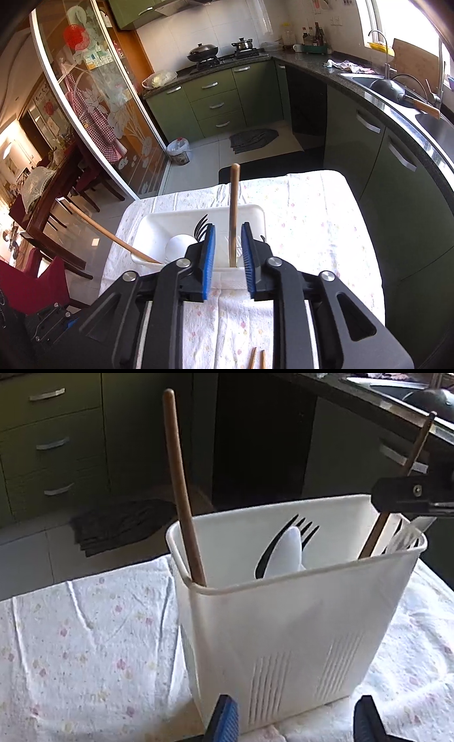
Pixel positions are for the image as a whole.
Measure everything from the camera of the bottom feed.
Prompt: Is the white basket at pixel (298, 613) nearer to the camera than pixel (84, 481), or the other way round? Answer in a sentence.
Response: Comparing pixel (84, 481) with the white basket at pixel (298, 613), the nearer to the camera is the white basket at pixel (298, 613).

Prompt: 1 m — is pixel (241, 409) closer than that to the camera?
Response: no

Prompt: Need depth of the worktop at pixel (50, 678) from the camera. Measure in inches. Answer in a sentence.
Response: Relative to the camera, the worktop at pixel (50, 678) sits at a depth of 12.9 in.

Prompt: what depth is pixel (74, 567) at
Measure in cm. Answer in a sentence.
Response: Pixel (74, 567) appears at a camera distance of 160.5 cm.

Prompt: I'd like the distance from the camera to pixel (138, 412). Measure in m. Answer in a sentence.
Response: The distance from the camera to pixel (138, 412) is 1.693 m.

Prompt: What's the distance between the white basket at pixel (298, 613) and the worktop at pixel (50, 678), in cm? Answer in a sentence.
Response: Going straight from the white basket at pixel (298, 613) to the worktop at pixel (50, 678) covers 24.3 cm.

